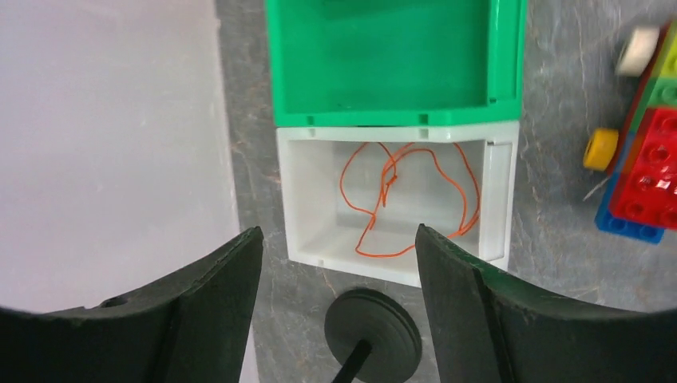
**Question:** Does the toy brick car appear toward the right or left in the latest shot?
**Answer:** right

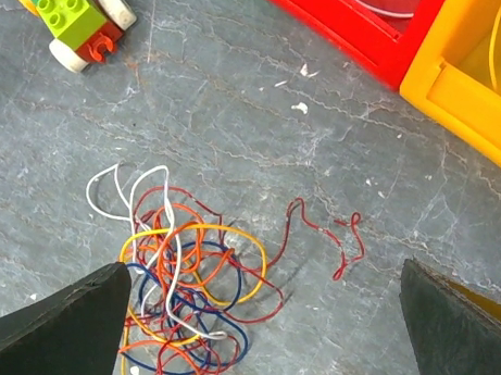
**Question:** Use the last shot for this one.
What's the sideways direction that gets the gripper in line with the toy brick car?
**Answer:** left

